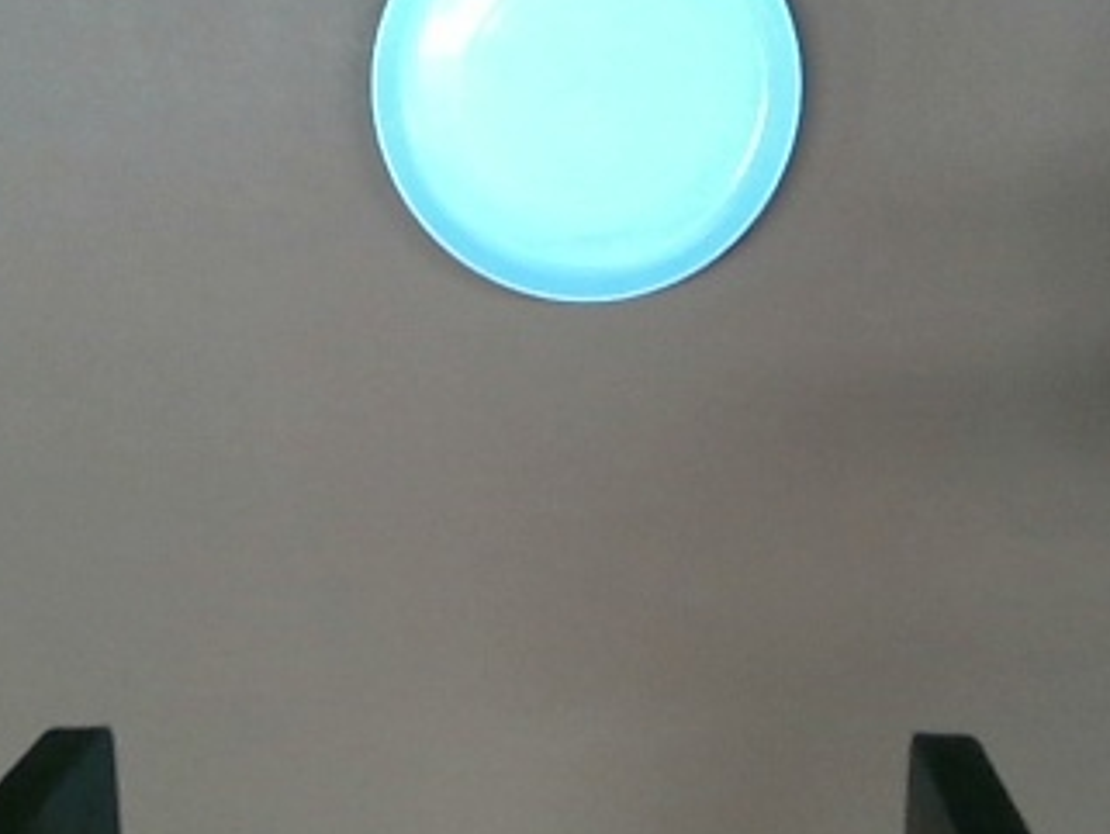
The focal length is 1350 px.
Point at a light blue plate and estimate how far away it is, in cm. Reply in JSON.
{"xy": [589, 53], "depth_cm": 58.8}
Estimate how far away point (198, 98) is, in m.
0.60
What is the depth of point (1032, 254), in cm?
60.2
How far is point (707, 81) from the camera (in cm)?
58.7
